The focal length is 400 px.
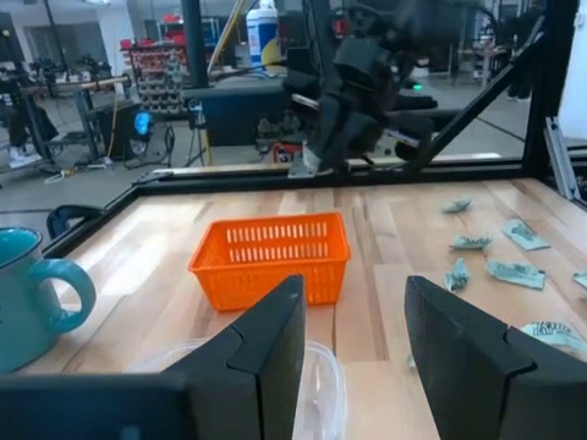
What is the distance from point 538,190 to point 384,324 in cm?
43.7

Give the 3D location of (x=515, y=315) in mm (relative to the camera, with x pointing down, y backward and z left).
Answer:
(88, -348, -204)

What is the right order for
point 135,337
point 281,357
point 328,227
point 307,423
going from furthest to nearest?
1. point 328,227
2. point 135,337
3. point 307,423
4. point 281,357

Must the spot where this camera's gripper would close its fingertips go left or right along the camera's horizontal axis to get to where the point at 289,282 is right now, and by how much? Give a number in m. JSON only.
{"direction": "left", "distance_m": 0.018}

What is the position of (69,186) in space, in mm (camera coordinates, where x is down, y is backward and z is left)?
(-286, -3492, 1906)

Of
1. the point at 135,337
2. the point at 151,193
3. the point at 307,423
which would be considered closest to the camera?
the point at 307,423

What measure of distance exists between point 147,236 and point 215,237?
0.569 ft

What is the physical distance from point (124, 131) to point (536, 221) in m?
3.738

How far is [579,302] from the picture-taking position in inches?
13.94

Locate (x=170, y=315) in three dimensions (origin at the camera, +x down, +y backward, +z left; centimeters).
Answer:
(9.6, -40.2, 12.2)

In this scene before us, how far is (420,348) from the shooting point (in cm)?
9.1

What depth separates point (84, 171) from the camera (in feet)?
12.537

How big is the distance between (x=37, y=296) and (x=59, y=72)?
4.234 meters

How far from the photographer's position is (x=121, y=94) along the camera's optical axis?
12.273 feet

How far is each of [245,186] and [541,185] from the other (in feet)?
1.671

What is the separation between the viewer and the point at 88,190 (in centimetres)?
338.4

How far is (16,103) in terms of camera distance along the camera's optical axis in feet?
11.450

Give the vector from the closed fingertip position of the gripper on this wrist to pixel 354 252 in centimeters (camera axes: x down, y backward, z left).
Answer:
(2.0, -37.9, -5.8)

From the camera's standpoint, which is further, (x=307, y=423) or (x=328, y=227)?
(x=328, y=227)

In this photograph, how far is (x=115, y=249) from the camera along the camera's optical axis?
0.548 m

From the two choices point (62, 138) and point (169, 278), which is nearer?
point (169, 278)

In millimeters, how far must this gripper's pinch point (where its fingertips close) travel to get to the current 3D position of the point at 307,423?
203

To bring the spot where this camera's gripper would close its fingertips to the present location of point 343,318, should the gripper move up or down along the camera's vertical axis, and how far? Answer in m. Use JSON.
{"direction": "down", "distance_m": 0.073}

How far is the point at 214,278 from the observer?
0.371 metres

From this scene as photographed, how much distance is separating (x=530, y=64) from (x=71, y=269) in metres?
0.706

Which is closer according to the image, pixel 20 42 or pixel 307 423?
pixel 307 423

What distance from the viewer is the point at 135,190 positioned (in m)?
0.731
